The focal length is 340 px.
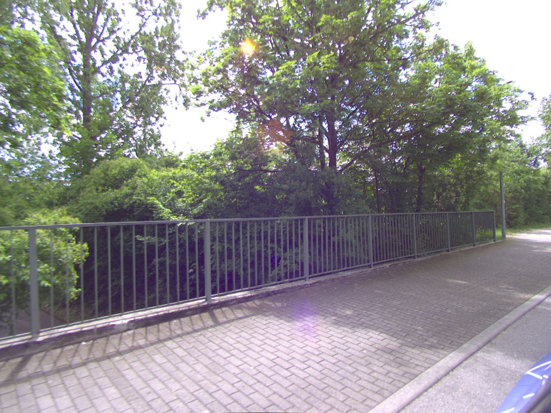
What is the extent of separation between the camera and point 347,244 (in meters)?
7.76

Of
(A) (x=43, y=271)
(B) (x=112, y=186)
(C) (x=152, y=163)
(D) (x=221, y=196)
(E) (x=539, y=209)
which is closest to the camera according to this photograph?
(D) (x=221, y=196)

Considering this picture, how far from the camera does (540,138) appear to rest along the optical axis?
17794 millimetres

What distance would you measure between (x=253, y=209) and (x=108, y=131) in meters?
10.7

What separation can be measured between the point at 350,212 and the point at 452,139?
328 centimetres

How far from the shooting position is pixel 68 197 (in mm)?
14021

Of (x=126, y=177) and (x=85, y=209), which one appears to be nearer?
(x=85, y=209)

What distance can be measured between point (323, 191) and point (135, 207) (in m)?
6.46

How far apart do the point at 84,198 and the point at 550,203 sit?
96.0ft

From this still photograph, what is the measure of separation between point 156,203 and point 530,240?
12.6 metres

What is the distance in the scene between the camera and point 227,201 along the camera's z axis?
32.2 feet

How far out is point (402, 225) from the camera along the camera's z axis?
9.89m

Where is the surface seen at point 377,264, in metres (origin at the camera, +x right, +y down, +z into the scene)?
(3.23, 1.78, 11.05)

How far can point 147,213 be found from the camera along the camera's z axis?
36.7 feet

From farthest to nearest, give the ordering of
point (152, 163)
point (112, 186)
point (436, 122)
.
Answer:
point (152, 163) > point (112, 186) > point (436, 122)

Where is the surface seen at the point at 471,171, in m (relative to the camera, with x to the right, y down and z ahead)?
(7.49, -1.30, 13.35)

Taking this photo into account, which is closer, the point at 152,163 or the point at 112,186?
the point at 112,186

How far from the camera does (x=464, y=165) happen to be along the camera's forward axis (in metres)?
13.4

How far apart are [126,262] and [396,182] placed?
997cm

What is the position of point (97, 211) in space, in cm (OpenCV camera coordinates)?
(-591, 17, 1116)

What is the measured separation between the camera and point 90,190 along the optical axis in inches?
465

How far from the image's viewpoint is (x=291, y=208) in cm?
814

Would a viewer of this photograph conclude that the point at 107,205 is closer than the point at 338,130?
No
